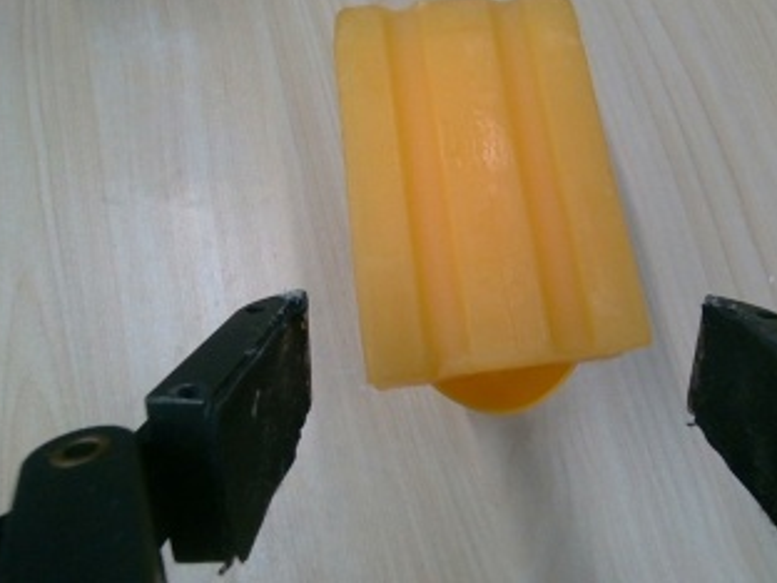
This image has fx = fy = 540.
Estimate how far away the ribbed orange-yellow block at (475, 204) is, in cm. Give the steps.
True size ≈ 6.9 cm
Endpoints: (351, 217), (617, 190)
Apparent size = sqrt((617 - 351)^2 + (217 - 190)^2) = 267 px
Depth = focal length * true size / apparent size = 540 * 6.9 / 267 = 14.0 cm
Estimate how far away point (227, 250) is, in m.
0.23
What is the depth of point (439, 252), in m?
0.14
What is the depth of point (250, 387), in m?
0.07
